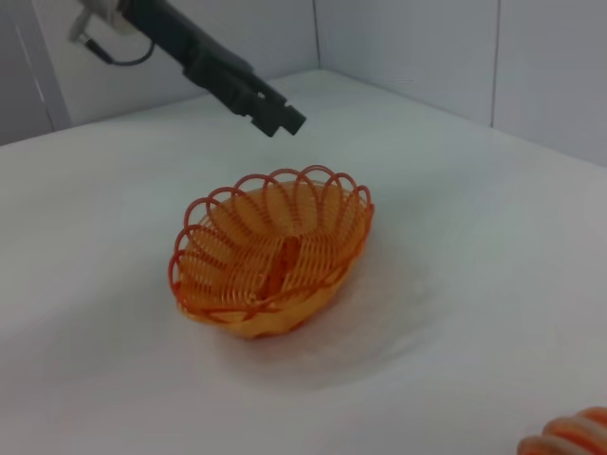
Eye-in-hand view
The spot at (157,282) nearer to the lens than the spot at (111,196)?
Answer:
yep
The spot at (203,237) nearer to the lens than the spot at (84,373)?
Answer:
nope
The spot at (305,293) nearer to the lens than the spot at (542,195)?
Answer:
yep
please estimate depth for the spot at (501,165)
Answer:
55.3 centimeters
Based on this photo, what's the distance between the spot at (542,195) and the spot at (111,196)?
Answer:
41.6 centimeters
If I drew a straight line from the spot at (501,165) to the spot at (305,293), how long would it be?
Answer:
30.4 centimeters
